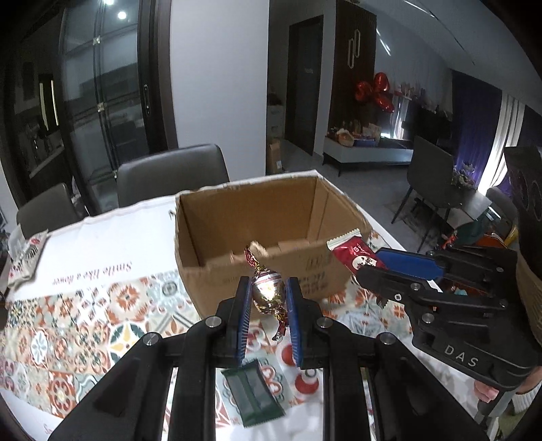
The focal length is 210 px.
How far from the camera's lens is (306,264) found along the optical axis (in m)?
0.23

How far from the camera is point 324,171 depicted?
7.907ft

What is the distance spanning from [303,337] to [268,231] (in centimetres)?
30.7

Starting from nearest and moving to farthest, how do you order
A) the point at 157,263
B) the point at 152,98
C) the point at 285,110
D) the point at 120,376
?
the point at 120,376, the point at 157,263, the point at 152,98, the point at 285,110

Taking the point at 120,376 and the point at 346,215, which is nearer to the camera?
the point at 120,376

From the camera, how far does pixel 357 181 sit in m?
2.24

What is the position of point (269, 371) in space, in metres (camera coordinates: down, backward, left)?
(0.193, -0.240, -0.002)

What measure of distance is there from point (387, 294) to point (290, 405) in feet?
0.70

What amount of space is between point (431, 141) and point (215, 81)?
134.64 inches

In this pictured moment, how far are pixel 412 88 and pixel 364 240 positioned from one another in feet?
11.77

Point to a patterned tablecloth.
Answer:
(85, 322)

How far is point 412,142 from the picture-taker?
2.61m

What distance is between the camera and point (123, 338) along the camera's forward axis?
24.9 centimetres

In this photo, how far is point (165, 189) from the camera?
0.59 metres

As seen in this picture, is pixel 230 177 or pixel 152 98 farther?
pixel 230 177

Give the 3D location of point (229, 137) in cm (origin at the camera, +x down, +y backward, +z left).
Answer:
(-60.7, -125.1, 25.2)

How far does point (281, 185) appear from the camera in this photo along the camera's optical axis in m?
0.32

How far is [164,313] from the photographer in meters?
0.30
